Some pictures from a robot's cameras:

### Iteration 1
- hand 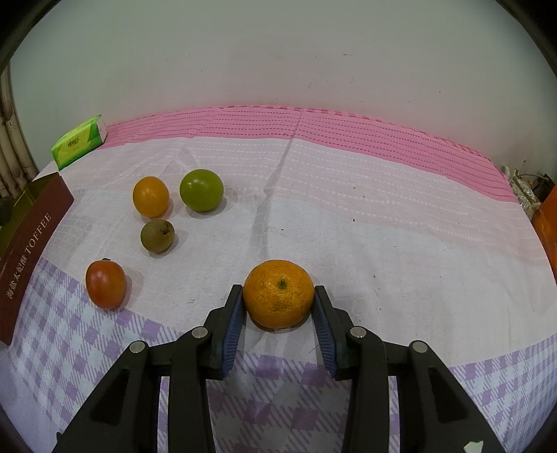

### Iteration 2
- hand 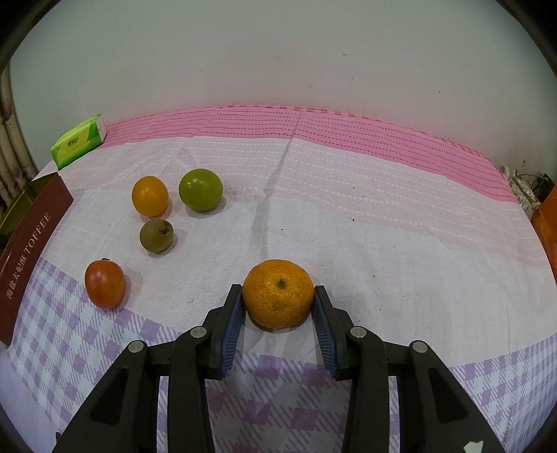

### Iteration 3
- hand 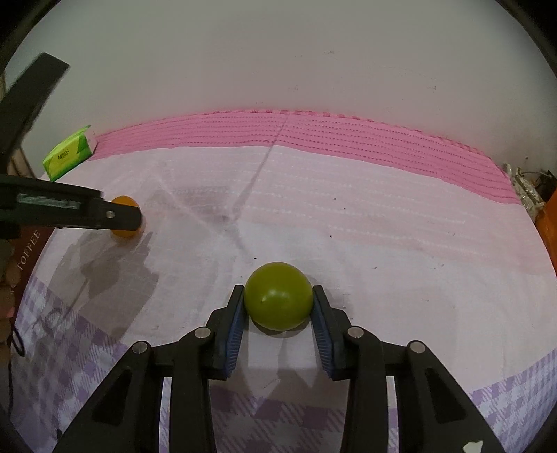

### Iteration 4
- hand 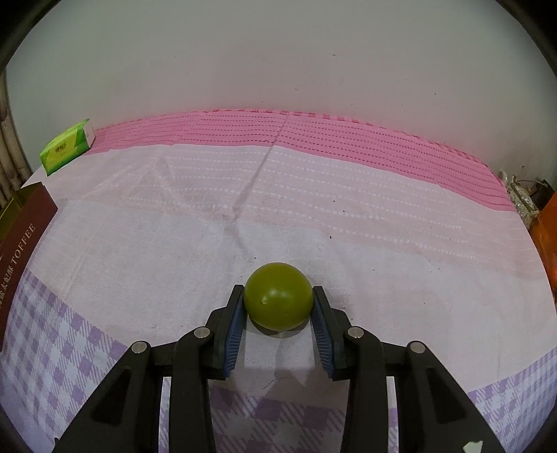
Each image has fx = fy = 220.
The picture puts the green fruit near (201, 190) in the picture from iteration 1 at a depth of 0.16 m.
